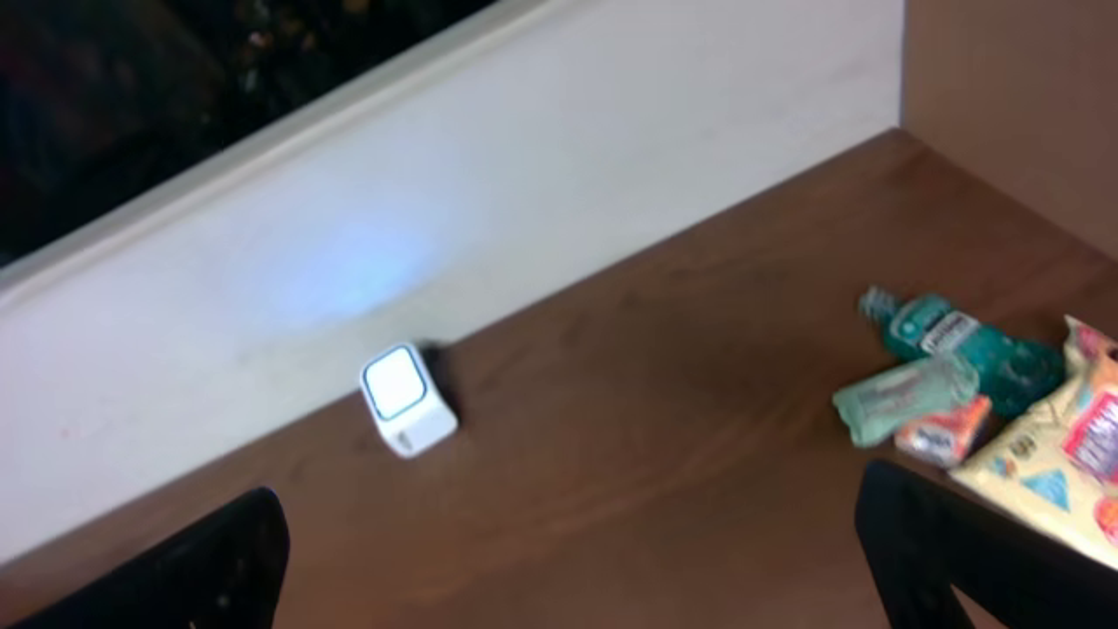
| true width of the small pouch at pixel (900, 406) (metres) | 0.054 |
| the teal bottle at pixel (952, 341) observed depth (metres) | 0.556 |
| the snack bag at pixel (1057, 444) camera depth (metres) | 0.463 |
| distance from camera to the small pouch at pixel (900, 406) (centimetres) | 52.3 |
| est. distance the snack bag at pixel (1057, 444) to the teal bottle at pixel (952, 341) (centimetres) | 12.4 |
